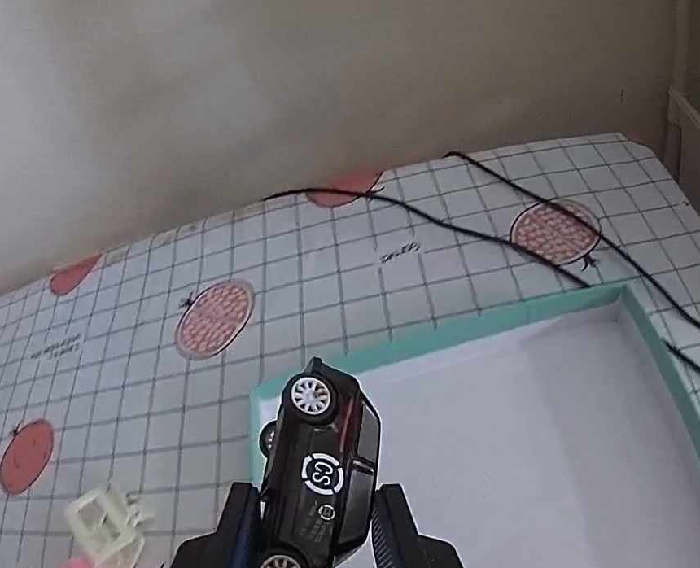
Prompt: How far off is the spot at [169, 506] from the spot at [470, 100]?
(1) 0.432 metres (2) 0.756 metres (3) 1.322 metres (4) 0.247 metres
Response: (1)

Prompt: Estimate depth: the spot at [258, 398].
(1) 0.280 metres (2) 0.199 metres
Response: (1)

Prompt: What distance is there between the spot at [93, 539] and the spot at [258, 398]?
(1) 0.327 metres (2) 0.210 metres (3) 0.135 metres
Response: (3)

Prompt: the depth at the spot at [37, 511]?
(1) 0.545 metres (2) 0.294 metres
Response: (2)

